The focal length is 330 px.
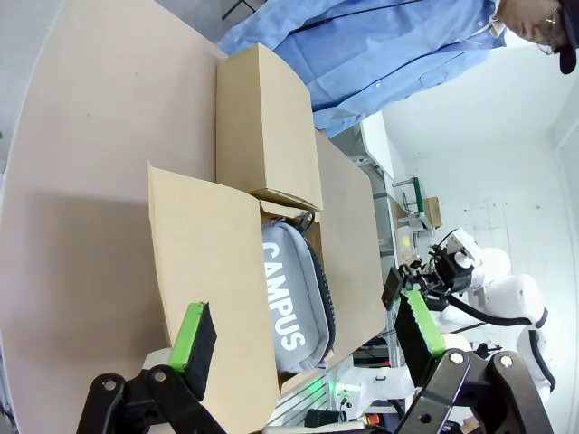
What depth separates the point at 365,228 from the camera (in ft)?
3.579

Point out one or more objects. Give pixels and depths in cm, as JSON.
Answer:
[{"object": "pouch", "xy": [290, 302], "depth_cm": 40.4}, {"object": "box", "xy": [194, 261], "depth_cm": 24.4}]

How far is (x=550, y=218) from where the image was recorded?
244.0 cm

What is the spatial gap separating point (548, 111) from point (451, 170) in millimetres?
1236

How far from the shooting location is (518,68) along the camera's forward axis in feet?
6.153

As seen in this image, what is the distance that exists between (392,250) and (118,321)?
2005mm

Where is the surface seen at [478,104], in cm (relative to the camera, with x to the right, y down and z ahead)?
(164.6, -102.4, 240.8)

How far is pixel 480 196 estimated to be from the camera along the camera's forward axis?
2.916 metres

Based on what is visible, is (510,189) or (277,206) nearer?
(277,206)

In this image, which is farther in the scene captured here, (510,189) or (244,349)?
(510,189)

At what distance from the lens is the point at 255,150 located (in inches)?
16.68

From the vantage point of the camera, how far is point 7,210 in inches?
8.03

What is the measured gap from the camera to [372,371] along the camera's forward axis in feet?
3.309

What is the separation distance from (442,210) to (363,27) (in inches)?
115.71

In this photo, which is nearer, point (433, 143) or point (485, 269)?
point (485, 269)

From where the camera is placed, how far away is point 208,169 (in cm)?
44.5

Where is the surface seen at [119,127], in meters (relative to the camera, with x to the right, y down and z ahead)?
(-0.189, -0.105, 0.322)

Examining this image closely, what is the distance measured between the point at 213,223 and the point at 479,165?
3405 millimetres
